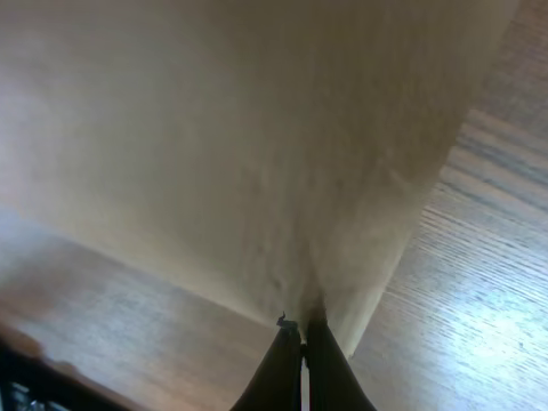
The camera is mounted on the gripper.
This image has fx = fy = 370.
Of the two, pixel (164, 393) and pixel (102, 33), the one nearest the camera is pixel (102, 33).
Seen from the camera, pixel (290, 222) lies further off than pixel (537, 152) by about 2 in.
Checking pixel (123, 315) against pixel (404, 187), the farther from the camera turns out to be pixel (123, 315).
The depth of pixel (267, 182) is 8 in.
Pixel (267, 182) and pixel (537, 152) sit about 5 in from each other.
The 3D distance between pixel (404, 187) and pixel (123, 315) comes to 9 in.
